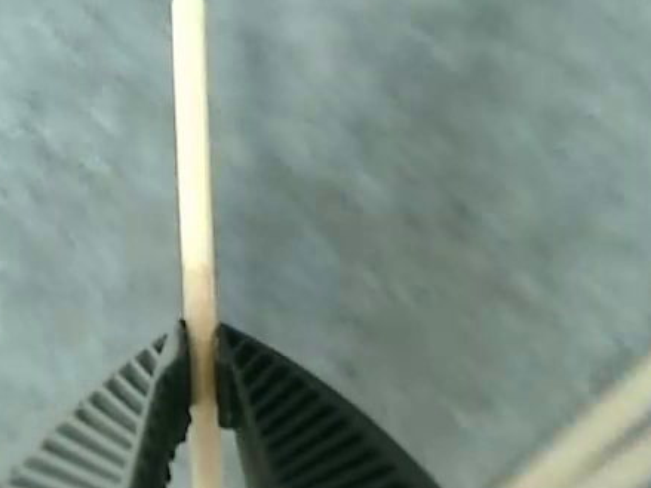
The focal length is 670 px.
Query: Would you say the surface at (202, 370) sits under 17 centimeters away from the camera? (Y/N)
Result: Y
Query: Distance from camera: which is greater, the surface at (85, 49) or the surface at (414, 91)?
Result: the surface at (414, 91)
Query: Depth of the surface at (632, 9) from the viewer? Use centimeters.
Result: 18.2 centimeters
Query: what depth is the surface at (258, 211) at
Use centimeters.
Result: 16.1 centimeters
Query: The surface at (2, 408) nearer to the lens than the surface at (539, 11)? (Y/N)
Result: Y
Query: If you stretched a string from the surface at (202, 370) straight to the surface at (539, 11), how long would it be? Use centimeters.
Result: 12.2 centimeters
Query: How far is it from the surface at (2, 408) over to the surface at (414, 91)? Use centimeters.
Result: 12.4 centimeters
